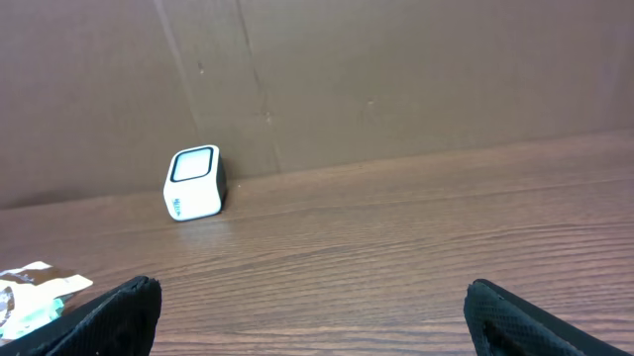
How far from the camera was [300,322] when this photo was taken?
12.36 inches

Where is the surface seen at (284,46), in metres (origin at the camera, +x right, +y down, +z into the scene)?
(-0.051, -0.225, 0.556)

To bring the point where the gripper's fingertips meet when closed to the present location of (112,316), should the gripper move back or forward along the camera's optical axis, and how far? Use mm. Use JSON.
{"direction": "back", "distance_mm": 21}

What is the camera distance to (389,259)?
371 millimetres

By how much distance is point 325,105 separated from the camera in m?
0.59

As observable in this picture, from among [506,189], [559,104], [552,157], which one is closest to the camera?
[506,189]

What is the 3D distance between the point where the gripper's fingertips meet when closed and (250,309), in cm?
27.8

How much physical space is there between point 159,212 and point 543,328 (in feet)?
2.06

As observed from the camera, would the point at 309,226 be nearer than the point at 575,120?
Yes

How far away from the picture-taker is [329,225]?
456 millimetres

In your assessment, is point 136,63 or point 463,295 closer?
point 463,295

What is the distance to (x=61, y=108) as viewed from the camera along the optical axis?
649 mm

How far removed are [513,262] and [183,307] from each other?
1.186ft

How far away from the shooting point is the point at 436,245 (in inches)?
14.85

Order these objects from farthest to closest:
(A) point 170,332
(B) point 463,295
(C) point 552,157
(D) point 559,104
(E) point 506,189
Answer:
(D) point 559,104 > (C) point 552,157 > (E) point 506,189 > (A) point 170,332 > (B) point 463,295

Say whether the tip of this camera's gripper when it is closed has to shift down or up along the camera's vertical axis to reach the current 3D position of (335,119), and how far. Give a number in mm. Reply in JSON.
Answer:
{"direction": "up", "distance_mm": 143}

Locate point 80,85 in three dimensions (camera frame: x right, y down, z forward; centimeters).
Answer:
(-45.7, -17.9, 62.3)

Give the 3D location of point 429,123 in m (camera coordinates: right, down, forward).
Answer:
(0.212, -0.099, 0.590)

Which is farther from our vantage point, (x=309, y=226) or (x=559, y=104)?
(x=559, y=104)

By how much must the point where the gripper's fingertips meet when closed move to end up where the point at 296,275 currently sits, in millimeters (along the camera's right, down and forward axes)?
(-20, 81, 280)

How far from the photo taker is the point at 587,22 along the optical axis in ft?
1.64

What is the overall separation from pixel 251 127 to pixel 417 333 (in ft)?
1.54

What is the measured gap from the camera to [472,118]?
0.58 metres

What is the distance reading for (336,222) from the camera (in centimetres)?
45.8

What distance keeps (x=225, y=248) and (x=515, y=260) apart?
35.7cm

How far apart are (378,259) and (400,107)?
12.43 inches

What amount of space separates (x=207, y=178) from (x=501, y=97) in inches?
20.69
